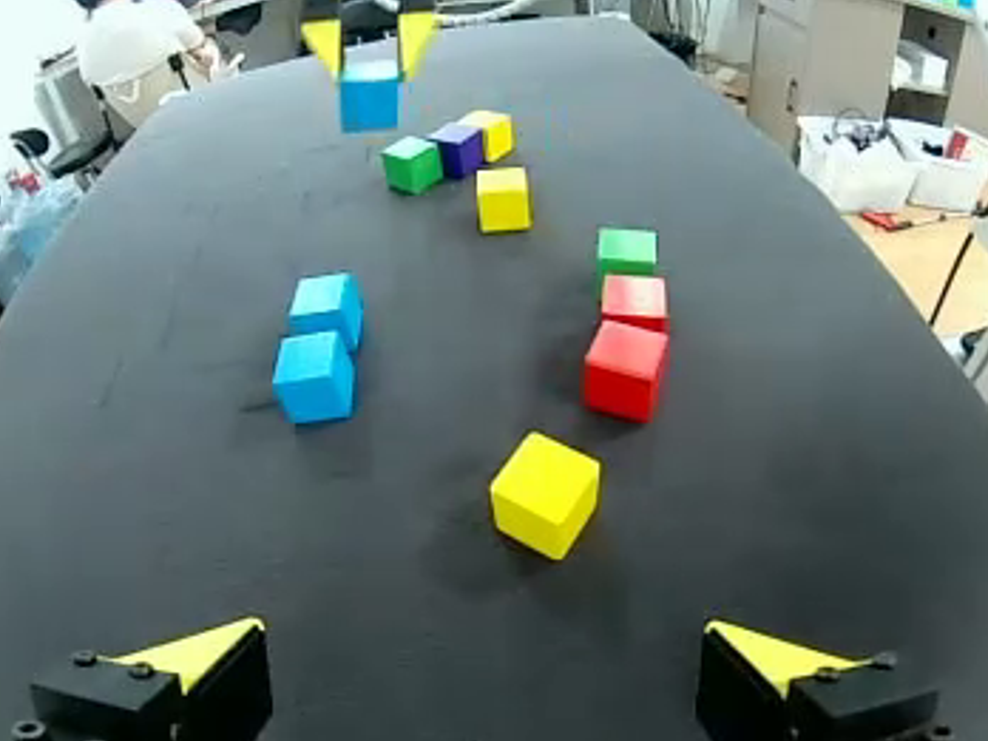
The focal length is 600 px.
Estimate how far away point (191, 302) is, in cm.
36.3
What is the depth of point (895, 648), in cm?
18.0
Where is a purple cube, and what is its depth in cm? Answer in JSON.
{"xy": [458, 143], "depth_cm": 39.6}
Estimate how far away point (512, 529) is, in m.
0.23
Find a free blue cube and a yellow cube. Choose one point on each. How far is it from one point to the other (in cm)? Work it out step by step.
Free blue cube: at (313, 379), depth ≈ 26.3 cm
Yellow cube: at (546, 492), depth ≈ 21.2 cm
Offset in the image plane ≈ 10.8 cm
Depth offset = 26.3 − 21.2 = 5.1 cm
Total distance = √(offset in the image plane² + depth offset²) = √(10.8² + 5.1²) = 11.9 cm
